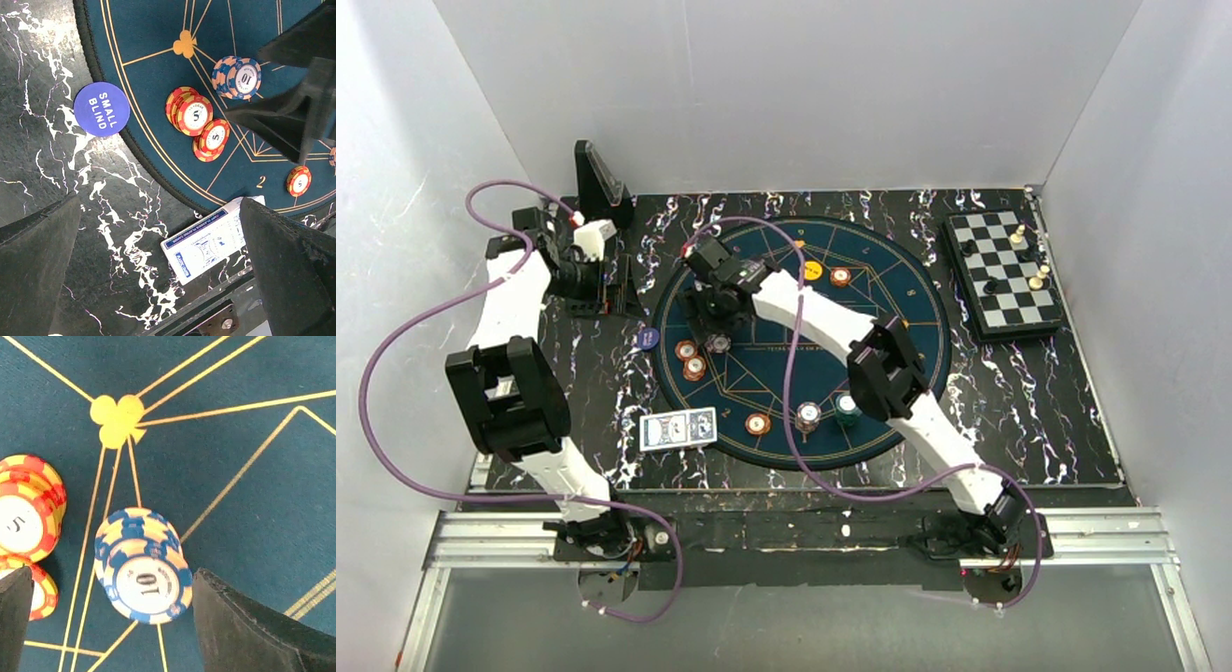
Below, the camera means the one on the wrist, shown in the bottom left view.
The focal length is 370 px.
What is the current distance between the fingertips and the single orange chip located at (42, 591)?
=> 48mm
